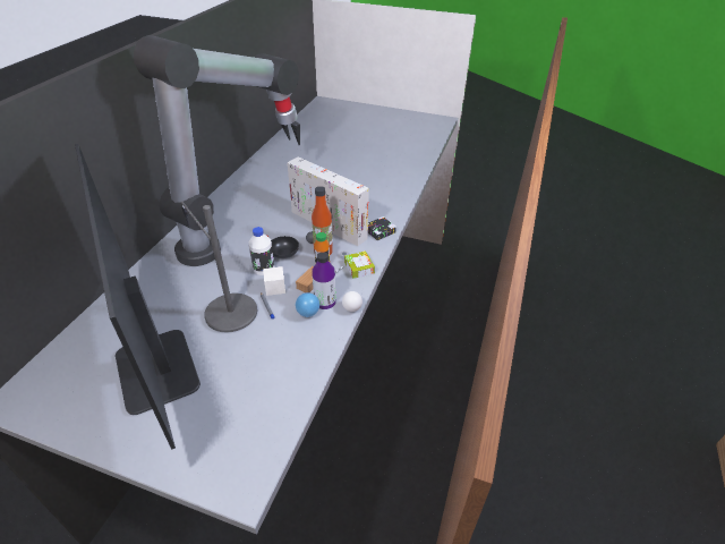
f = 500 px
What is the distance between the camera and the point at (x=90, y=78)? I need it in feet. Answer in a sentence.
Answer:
The photo places the point at (x=90, y=78) at a depth of 4.0 ft.
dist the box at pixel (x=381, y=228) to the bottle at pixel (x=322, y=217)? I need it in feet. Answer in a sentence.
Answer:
A straight line from the box at pixel (x=381, y=228) to the bottle at pixel (x=322, y=217) would be 0.8 ft long.
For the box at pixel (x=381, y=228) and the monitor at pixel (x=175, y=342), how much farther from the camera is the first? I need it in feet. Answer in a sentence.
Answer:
The box at pixel (x=381, y=228) is farther from the camera than the monitor at pixel (x=175, y=342) by 1.2 ft.
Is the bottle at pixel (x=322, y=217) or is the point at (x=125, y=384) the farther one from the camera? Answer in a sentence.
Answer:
Checking the bottle at pixel (x=322, y=217) against the point at (x=125, y=384), the farther from the camera turns out to be the bottle at pixel (x=322, y=217).
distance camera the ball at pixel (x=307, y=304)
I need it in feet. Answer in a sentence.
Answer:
From where the picture was taken, the ball at pixel (x=307, y=304) is about 4.4 ft away.
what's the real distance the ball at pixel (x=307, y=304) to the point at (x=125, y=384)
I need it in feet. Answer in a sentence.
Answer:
As the crow flies, the ball at pixel (x=307, y=304) to the point at (x=125, y=384) is 1.6 ft.
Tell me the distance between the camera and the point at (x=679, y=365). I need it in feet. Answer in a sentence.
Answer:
From where the picture was taken, the point at (x=679, y=365) is about 7.3 ft away.
